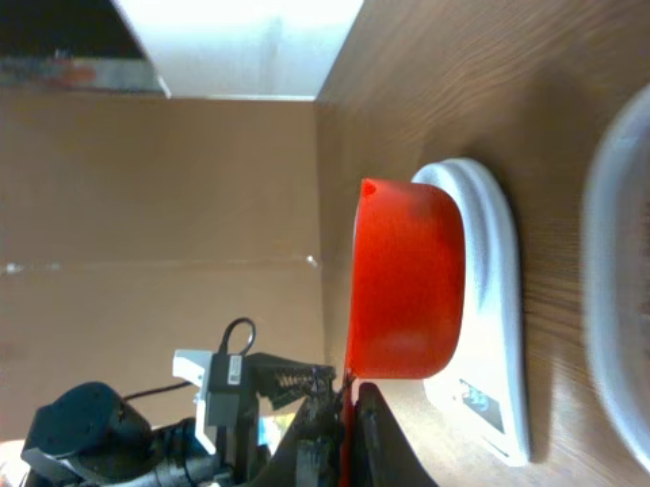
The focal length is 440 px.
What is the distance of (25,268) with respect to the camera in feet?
3.506

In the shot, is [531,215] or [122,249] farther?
[122,249]

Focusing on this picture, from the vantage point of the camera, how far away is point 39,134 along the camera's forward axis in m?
1.073

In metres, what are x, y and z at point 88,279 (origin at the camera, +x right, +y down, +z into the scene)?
(-0.567, 0.087, 1.091)

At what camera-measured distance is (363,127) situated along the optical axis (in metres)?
0.696

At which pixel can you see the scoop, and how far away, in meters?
(405, 276), 0.100 meters

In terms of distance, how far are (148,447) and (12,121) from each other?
40.00 inches

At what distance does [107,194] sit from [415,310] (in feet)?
3.750

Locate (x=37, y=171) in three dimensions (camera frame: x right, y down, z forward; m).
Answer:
(-0.677, -0.171, 1.073)

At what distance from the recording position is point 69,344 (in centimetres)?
108.7

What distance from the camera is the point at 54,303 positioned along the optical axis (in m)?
1.079

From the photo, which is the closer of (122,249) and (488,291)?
(488,291)

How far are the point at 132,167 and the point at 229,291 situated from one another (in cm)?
38.8

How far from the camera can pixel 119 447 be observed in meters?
0.337

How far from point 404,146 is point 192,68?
633 mm

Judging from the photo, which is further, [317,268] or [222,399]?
[317,268]

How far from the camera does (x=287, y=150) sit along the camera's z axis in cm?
116.3

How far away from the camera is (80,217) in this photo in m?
1.086
